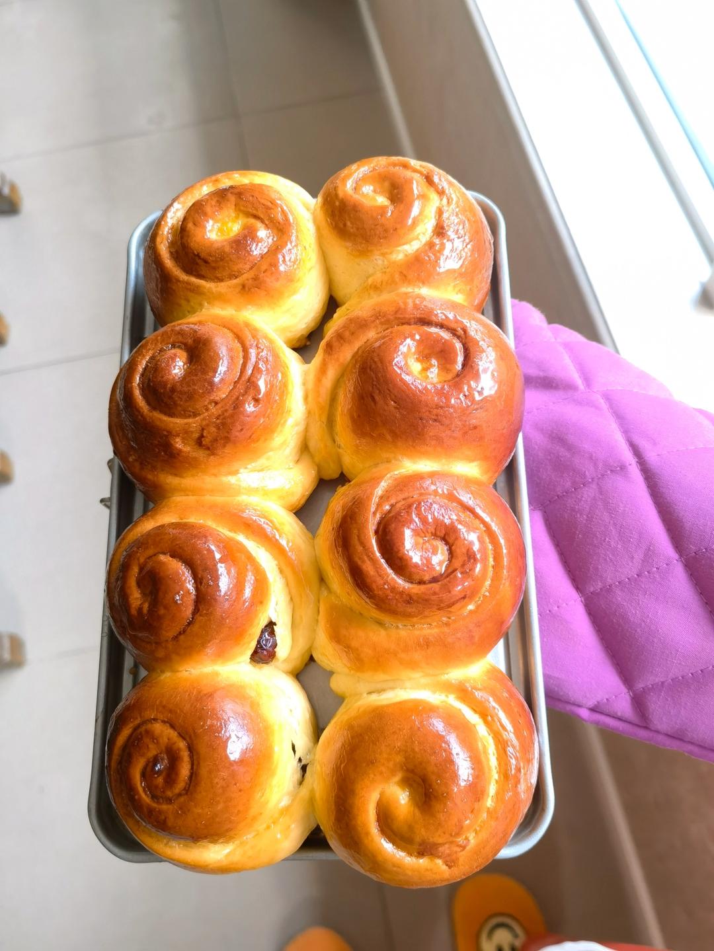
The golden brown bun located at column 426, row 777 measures 8.5 cm across.
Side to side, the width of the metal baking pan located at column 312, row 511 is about 17.7 cm.
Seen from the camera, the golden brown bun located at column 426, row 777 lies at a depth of 31.9 cm.
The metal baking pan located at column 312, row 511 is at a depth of 40.4 cm.
